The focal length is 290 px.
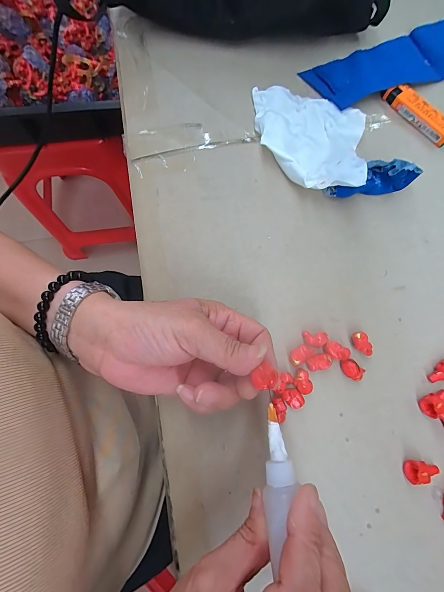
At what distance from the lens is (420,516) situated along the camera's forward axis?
23.4cm

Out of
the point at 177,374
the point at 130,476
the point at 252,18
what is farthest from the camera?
the point at 252,18

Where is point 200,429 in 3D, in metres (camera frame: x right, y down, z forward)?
(-0.018, 0.111, 0.244)

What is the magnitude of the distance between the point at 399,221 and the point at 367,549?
0.281m

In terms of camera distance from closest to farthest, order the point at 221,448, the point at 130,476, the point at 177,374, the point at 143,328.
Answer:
the point at 143,328
the point at 177,374
the point at 221,448
the point at 130,476

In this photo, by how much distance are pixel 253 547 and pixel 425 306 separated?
0.787 feet

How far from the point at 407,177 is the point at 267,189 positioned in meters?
0.128

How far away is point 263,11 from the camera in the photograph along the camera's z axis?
298 mm

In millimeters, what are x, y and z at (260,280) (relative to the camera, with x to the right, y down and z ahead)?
(36, -14, 272)

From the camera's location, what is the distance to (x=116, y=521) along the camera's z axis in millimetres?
266

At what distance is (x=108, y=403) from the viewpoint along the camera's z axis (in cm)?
27.2

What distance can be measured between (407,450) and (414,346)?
8.8cm

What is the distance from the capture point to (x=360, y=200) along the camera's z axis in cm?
28.4

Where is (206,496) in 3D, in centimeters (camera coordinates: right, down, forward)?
(-1.3, 16.3, 23.8)

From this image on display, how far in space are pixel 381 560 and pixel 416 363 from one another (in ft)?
0.513

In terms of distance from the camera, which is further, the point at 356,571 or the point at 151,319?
the point at 356,571

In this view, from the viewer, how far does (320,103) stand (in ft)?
0.997

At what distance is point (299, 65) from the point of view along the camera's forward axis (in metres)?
0.318

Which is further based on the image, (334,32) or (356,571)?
(334,32)

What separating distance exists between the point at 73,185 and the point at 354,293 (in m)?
1.077

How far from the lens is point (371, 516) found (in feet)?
0.762

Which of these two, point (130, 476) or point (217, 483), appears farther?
point (130, 476)

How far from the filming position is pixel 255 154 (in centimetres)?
29.2
